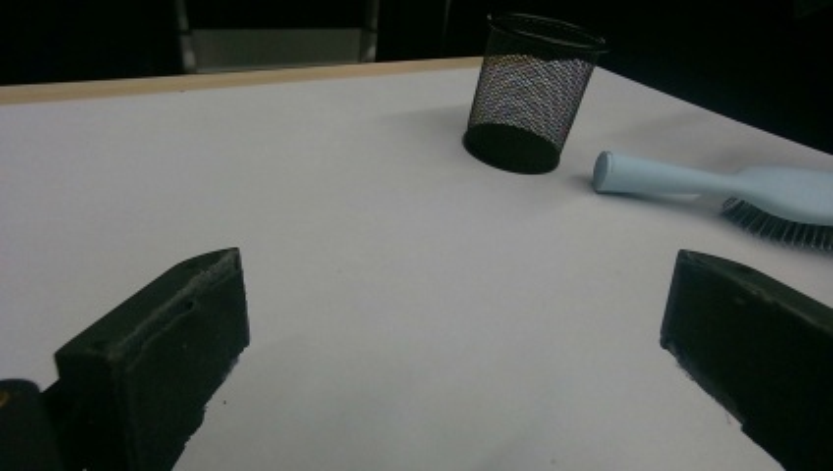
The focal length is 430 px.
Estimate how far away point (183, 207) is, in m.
0.24
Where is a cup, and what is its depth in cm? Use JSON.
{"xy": [543, 52], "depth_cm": 28.3}
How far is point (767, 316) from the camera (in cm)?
6.8
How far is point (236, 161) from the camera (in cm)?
28.4
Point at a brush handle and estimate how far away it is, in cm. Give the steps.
Location: (625, 173)
Edges: (594, 171), (733, 176)
Size in the image = sqrt((733 - 594)**2 + (176 - 171)**2) = 139 px
True size ~ 10.3 cm
Distance = focal length * true size / size in the image = 430 * 10.3 / 139 = 31.9 cm
